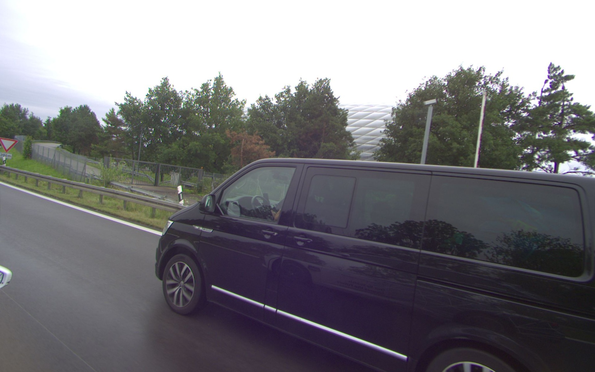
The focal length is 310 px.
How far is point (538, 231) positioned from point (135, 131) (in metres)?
45.0

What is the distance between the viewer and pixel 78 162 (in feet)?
73.0

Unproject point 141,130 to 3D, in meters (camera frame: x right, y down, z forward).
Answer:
(-20.82, -8.09, 40.35)

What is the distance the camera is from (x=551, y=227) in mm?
1853

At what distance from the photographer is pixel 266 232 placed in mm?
2831

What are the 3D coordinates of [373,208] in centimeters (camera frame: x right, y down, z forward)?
(58, 11, 238)

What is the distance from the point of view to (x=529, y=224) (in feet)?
6.47

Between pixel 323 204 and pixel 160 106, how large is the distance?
42340 millimetres

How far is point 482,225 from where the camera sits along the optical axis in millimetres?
2171

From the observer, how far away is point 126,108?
3821cm

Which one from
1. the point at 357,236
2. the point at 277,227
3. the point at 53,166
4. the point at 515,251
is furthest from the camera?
the point at 53,166

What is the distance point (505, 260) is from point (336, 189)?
6.94 feet

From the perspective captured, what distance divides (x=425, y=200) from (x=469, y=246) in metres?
0.43

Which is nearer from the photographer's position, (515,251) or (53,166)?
(515,251)

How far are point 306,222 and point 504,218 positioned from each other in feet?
5.36

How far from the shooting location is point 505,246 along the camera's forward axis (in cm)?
204

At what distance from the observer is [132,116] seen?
39010mm

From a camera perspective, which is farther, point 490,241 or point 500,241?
point 500,241

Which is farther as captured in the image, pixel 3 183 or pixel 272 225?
pixel 3 183

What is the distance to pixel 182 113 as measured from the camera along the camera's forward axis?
40882 millimetres

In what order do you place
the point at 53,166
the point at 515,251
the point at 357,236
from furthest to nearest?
the point at 53,166 → the point at 357,236 → the point at 515,251

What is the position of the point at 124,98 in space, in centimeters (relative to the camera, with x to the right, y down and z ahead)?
(-2492, -1320, 4371)

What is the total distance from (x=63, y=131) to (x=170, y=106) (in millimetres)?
51319
